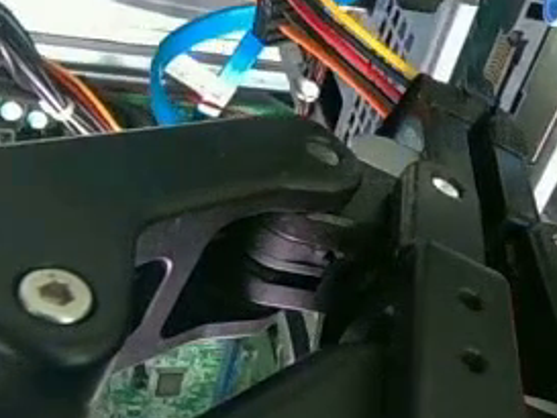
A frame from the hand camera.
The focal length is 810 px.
Q: Camera distance of the spot at (468, 176) (millimetres)?
A: Approximately 129 millimeters
Q: Report the point-to-point distance between the spot at (404, 27) and the spot at (200, 237). In millimetres, please.
A: Approximately 132 millimeters
Q: What's the 3D distance the spot at (7, 304) to the spot at (366, 86) (millimetres)?
A: Approximately 103 millimeters
